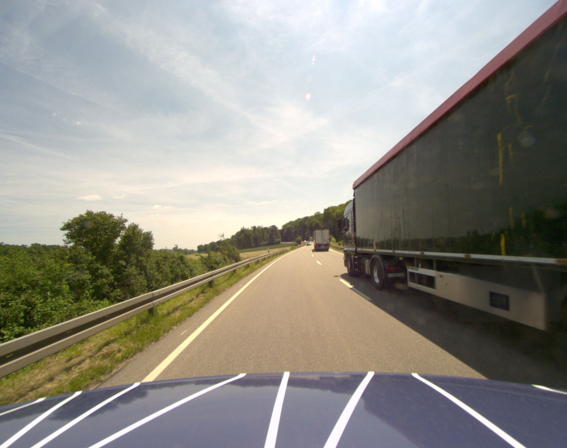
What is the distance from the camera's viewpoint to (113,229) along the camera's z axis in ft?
37.9

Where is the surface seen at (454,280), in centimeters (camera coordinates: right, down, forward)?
(369, 123, 520)

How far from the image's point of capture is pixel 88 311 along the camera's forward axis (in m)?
8.29

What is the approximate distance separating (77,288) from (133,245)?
12.6 feet

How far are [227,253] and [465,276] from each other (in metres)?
22.8

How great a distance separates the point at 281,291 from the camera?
8.87m

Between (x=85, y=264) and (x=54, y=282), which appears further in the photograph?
(x=85, y=264)

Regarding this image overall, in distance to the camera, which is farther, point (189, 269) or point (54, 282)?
point (189, 269)

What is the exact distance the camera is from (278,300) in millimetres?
7327

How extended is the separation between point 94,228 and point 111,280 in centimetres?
241

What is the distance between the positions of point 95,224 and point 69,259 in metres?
1.85

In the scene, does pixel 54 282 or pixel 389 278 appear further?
pixel 54 282

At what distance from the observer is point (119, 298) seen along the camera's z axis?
1099 cm

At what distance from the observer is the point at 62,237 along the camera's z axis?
9.91 metres

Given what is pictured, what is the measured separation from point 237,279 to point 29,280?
7113 mm

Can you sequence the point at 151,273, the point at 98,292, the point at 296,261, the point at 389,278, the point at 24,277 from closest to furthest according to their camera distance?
the point at 389,278, the point at 24,277, the point at 98,292, the point at 151,273, the point at 296,261

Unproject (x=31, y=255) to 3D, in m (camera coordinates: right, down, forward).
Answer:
(-8.72, 1.13, 8.72)

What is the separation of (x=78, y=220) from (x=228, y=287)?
8.48 meters

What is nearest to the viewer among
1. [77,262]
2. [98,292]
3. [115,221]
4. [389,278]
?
[389,278]

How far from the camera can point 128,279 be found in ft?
42.9

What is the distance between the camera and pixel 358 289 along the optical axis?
8.70 meters

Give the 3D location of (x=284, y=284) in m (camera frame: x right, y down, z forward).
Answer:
(0.06, 2.57, 10.40)

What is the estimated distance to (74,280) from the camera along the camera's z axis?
8.83 metres
